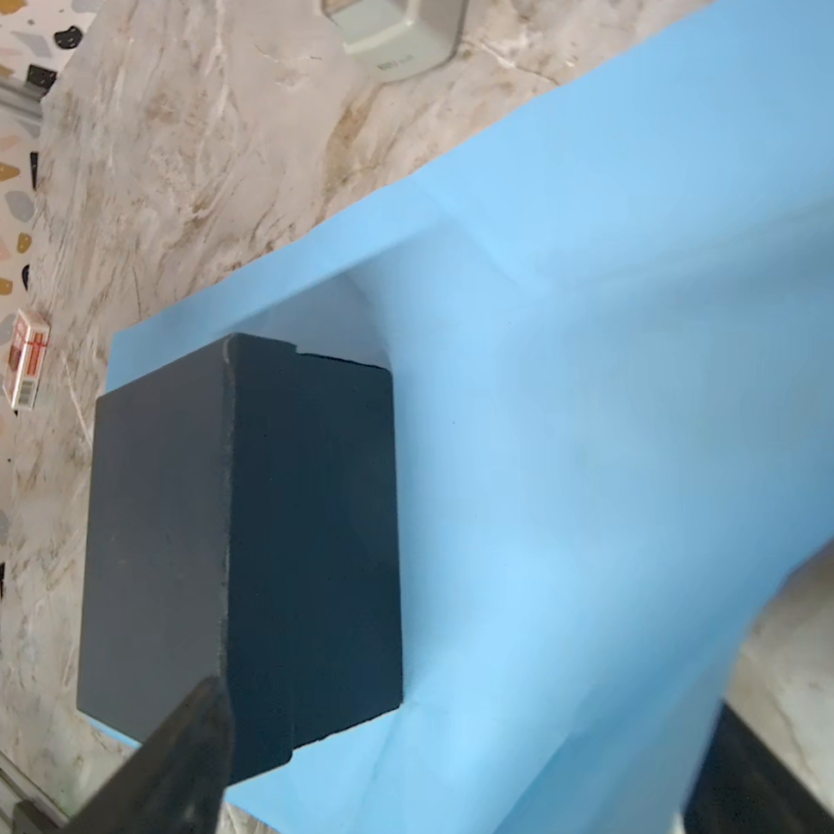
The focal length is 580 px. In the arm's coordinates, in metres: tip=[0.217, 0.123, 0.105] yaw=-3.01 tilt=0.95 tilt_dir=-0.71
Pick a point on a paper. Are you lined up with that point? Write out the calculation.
Paper: pixel (695, 299)
Spot straight below the gripper: (672, 612)
Offset right in the image ≈ 0.013 m
Offset up in the image ≈ 0.082 m
Image right, in the arm's axes = (cos(yaw), sin(yaw)) = (cos(-3.01), sin(-3.01)) = (-0.991, -0.131)
Image up, in the arm's axes = (-sin(yaw), cos(yaw)) = (0.131, -0.991)
Move = offset right · image right + offset up · image up = 0.013 · (-0.991, -0.131) + 0.082 · (0.131, -0.991) = (-0.002, -0.083) m
New position = tip + move = (0.217, 0.123) + (-0.002, -0.083) = (0.215, 0.040) m
Length of the move = √((-0.002)² + (-0.083)²) = 0.083 m
Lined up (within 0.02 m)? 0.083 ≥ 0.02, so no
